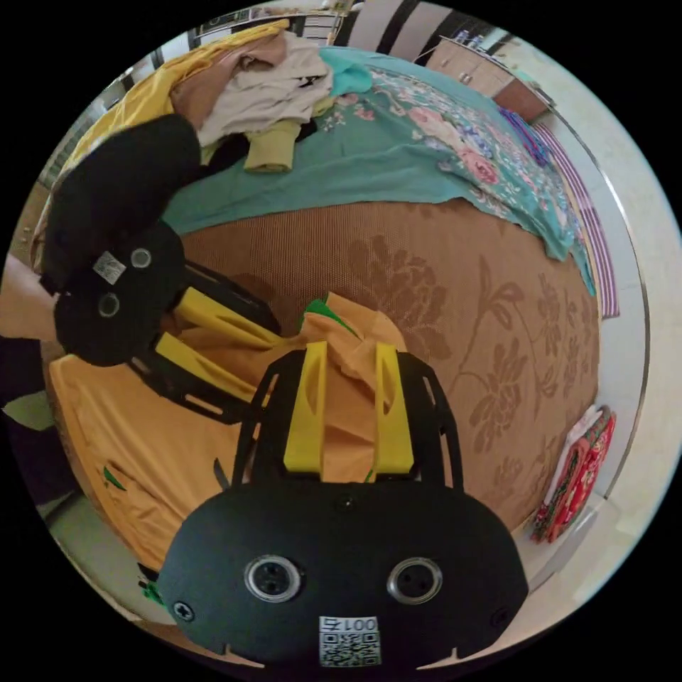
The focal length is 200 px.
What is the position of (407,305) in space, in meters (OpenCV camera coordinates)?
(0.094, -0.061, 0.275)

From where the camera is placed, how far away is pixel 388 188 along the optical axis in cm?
25.3

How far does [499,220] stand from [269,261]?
19.07 inches

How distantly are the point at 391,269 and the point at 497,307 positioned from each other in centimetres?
23.7

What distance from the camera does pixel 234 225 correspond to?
22.3cm

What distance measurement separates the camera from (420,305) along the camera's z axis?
10.97 inches

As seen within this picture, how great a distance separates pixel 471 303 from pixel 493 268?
106 mm

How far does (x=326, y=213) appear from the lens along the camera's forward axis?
245 millimetres

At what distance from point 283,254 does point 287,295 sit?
56 mm

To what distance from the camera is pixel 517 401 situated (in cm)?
33.6

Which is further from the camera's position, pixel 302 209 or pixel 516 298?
pixel 516 298

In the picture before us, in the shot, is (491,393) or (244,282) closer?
(244,282)

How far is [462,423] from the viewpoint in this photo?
0.304m

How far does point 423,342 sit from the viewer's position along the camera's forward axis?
0.283 meters

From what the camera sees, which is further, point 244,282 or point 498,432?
point 498,432

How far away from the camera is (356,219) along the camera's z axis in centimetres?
25.3

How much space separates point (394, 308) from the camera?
0.891 feet

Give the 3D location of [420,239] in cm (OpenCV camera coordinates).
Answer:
(12.3, -17.1, 27.2)

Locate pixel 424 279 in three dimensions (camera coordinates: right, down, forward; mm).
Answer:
(125, -104, 277)

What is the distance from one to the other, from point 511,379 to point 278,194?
1.787ft

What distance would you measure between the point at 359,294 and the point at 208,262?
0.213 meters
